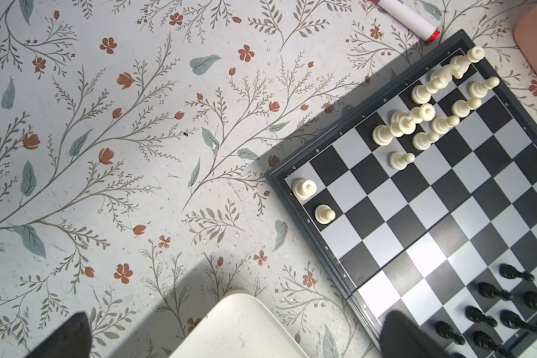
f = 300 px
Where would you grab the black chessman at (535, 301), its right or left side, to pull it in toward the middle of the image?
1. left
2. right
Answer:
1
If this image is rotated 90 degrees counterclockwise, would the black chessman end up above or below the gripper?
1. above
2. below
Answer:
1
